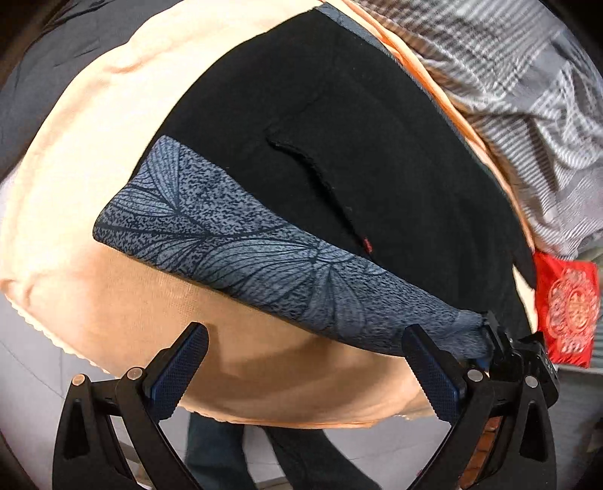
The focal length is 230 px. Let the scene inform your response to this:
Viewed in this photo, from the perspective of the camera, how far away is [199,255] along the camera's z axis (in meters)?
0.10

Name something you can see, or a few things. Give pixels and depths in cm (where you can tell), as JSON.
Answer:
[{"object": "grey striped fabric", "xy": [528, 94]}, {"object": "black pants", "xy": [339, 158], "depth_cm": 12.5}, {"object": "blue leaf-patterned waistband", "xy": [234, 245], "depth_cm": 10.1}, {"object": "peach cloth", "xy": [94, 181]}, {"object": "white emblem", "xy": [569, 305]}, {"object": "pale floor", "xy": [38, 377]}]

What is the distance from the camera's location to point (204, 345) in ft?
0.33

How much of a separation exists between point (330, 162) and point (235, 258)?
0.07 meters

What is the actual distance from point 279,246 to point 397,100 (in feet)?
0.66

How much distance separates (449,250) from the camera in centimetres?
17.5

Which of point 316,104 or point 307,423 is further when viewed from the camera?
point 307,423

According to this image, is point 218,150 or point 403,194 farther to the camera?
point 403,194

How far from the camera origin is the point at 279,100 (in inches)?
4.46

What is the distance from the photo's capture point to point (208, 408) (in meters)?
0.13

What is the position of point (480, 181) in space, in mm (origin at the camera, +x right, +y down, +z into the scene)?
(292, -122, 283)

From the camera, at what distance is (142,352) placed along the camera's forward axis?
0.324ft

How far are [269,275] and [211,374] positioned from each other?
2.85 inches

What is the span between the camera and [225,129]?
10.0cm

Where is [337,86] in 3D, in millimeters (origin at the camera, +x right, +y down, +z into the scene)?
(26, -126, 138)

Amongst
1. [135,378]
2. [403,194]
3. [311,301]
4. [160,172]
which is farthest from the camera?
[403,194]

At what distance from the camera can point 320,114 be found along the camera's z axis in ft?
0.41

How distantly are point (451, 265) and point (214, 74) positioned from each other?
9.03 inches
